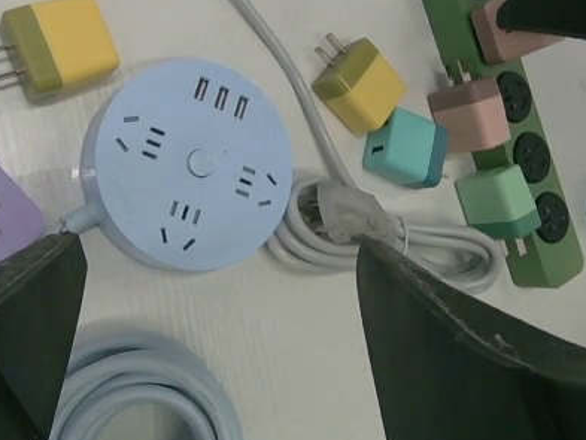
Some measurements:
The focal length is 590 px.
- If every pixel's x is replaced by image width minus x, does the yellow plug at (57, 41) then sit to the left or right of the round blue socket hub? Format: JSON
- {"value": "right"}
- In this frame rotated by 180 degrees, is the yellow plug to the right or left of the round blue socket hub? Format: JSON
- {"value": "right"}
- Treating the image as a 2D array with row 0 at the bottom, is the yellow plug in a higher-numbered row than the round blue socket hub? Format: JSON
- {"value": "yes"}
